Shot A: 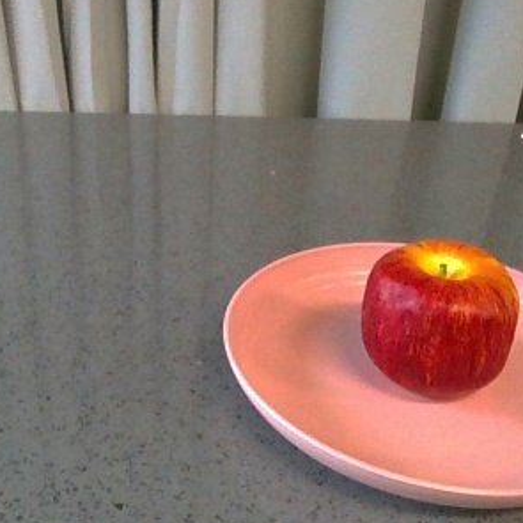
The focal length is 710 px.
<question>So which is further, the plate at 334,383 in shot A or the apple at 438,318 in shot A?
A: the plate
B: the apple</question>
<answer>A: the plate</answer>
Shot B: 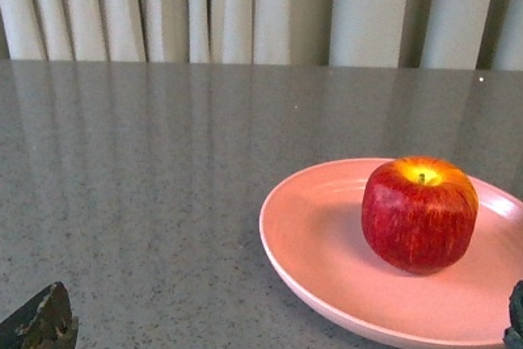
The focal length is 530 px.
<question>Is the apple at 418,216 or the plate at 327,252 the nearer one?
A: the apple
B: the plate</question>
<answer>A: the apple</answer>
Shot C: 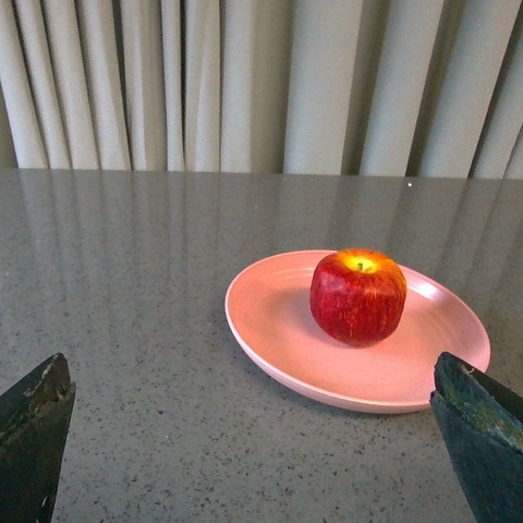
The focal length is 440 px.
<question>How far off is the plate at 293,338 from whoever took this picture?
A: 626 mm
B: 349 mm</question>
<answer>B: 349 mm</answer>
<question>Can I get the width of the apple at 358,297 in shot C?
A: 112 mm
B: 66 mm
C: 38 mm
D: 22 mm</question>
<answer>B: 66 mm</answer>
